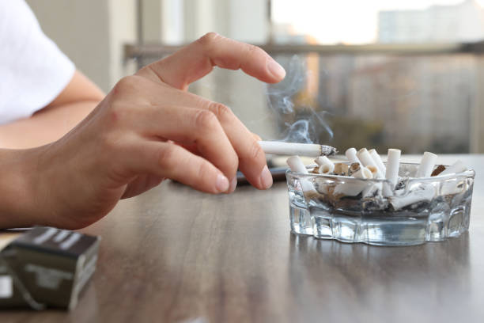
Input: Please, the length of the clear glass ashtray at (381, 207)?
Output: approximately 11.0 cm
Input: How wide is the cigarette filter at (393, 166) from the gripper's point of view?
Output: approximately 0.8 cm
Input: Jaw opening for the cigarette butt at (413, 197)?
Output: approximately 0.7 cm
Input: How far off is the clear glass ashtray at (381, 207) from the cigarette filter at (393, 166)?
Output: approximately 4.3 cm
